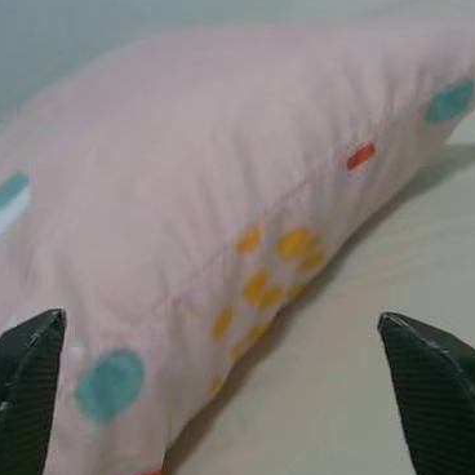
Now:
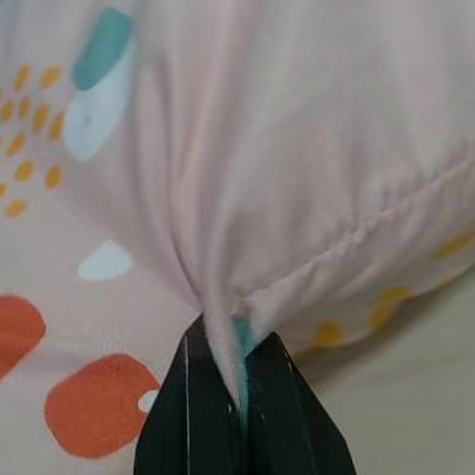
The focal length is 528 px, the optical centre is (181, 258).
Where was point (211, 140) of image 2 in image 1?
[48, 257]
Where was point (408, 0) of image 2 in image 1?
[149, 183]
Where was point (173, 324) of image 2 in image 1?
hidden
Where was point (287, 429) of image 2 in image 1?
on the gripper
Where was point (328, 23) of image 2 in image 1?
[108, 196]
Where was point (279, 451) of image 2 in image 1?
on the gripper
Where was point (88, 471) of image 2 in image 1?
out of view
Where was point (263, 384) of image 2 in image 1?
on the gripper
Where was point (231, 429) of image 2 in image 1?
on the gripper
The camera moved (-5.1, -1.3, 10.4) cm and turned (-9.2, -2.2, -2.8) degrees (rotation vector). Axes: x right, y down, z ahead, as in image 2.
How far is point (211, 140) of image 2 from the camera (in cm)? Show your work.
In image 1: (48, 257)
Lens distortion: small
Corrected for the turn = (48, 257) rotated by (9.2, 2.2, 2.8) degrees = (70, 166)
Parallax in x = 70 − 211 = -141 px
Pixels from centre = 70 − 181 = -111 px
Depth = (focal length × move right − pixels from centre × move ahead) / parallax = (528 × (-5.1) − (-111) × 10.4) / (-141) = (-2692.8 − (-1154.4)) / (-141) = -1538.4 / (-141) = 10.9 cm
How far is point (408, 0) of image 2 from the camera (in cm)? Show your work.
In image 1: (149, 183)
Lens distortion: small
Corrected for the turn = (149, 183) rotated by (9.2, 2.2, 2.8) degrees = (174, 93)
Parallax in x = 174 − 408 = -234 px
Pixels from centre = 174 − 181 = -7 px
Depth = (focal length × move right − pixels from centre × move ahead) / parallax = (528 × (-5.1) − (-7) × 10.4) / (-234) = (-2692.8 − (-72.8)) / (-234) = -2620 / (-234) = 11.2 cm
